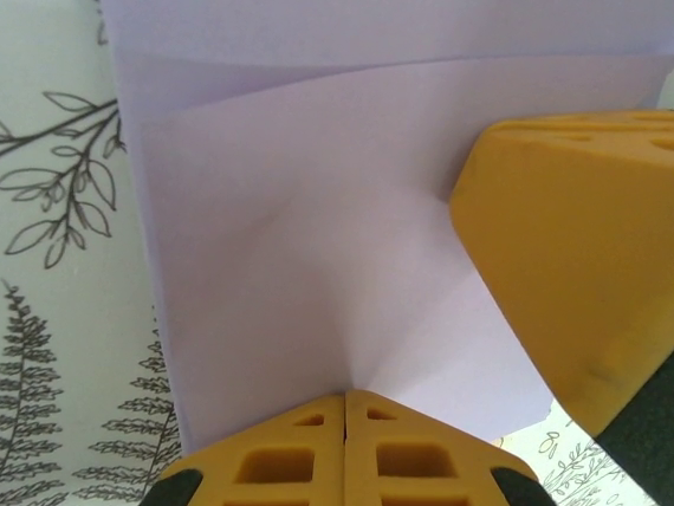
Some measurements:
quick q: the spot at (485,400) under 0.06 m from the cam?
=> No
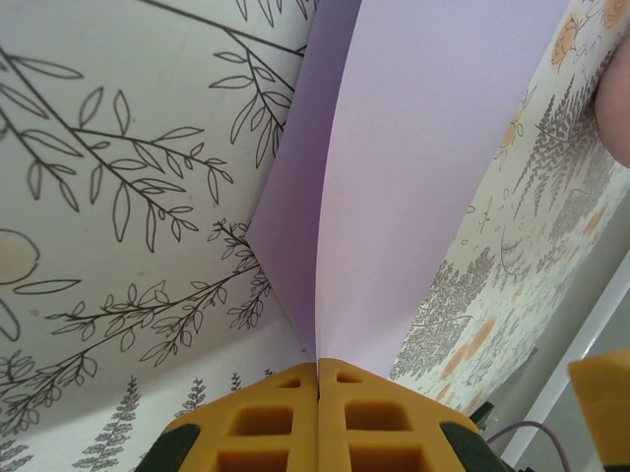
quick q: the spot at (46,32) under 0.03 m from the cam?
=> No
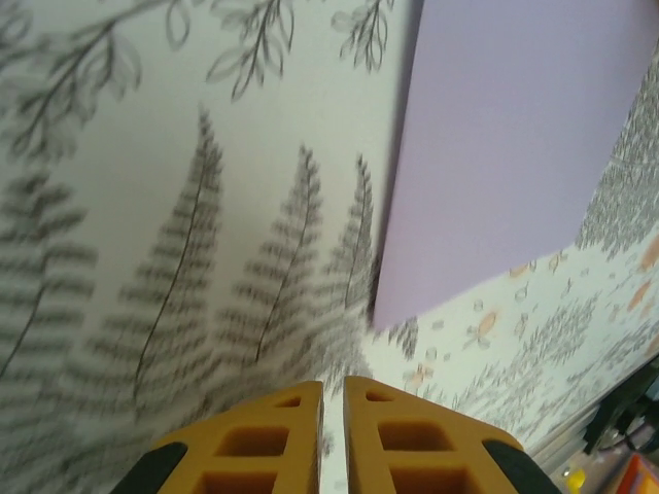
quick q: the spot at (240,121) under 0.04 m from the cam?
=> No
